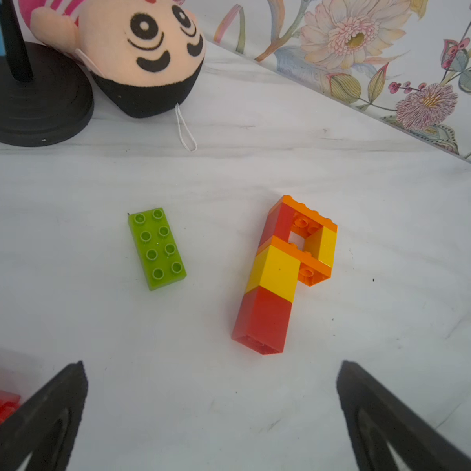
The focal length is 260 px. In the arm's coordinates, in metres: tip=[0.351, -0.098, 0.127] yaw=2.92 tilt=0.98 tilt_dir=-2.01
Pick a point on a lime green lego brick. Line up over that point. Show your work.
Lime green lego brick: at (163, 265)
Going straight down, the gripper lands at: (163, 377)
Offset right in the picture ≈ -0.009 m
Offset up in the picture ≈ 0.077 m
Picture right, in the arm's axes = (cos(yaw), sin(yaw)) = (cos(2.92), sin(2.92)) = (-0.976, 0.220)
Picture up, in the arm's axes = (-sin(yaw), cos(yaw)) = (-0.220, -0.976)
Move = offset right · picture right + offset up · picture up = -0.009 · (-0.976, 0.220) + 0.077 · (-0.220, -0.976) = (-0.008, -0.077) m
Goal = tip + move = (0.351, -0.098) + (-0.008, -0.077) = (0.343, -0.175) m
Distance to move = √((-0.008)² + (-0.077)²) = 0.077 m
Lined up before the move (within 0.02 m)? 0.077 ≥ 0.02, so no
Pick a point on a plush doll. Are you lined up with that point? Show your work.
Plush doll: at (136, 41)
Going straight down, the gripper lands at: (163, 377)
Offset right in the picture ≈ -0.054 m
Offset up in the picture ≈ 0.226 m
Picture right, in the arm's axes = (cos(yaw), sin(yaw)) = (cos(2.92), sin(2.92)) = (-0.976, 0.220)
Picture up, in the arm's axes = (-sin(yaw), cos(yaw)) = (-0.220, -0.976)
Move = offset right · picture right + offset up · picture up = -0.054 · (-0.976, 0.220) + 0.226 · (-0.220, -0.976) = (0.003, -0.232) m
Goal = tip + move = (0.351, -0.098) + (0.003, -0.232) = (0.354, -0.330) m
Distance to move = √(0.003² + (-0.232)²) = 0.232 m
Lined up (within 0.02 m)? 0.232 ≥ 0.02, so no
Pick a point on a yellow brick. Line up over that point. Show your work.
Yellow brick: at (275, 267)
Going straight down, the gripper lands at: (163, 377)
Offset right in the picture ≈ 0.084 m
Offset up in the picture ≈ 0.078 m
Picture right, in the arm's axes = (cos(yaw), sin(yaw)) = (cos(2.92), sin(2.92)) = (-0.976, 0.220)
Picture up, in the arm's axes = (-sin(yaw), cos(yaw)) = (-0.220, -0.976)
Move = offset right · picture right + offset up · picture up = 0.084 · (-0.976, 0.220) + 0.078 · (-0.220, -0.976) = (-0.099, -0.058) m
Goal = tip + move = (0.351, -0.098) + (-0.099, -0.058) = (0.252, -0.156) m
Distance to move = √((-0.099)² + (-0.058)²) = 0.115 m
Lined up before the move (within 0.02 m)? 0.115 ≥ 0.02, so no
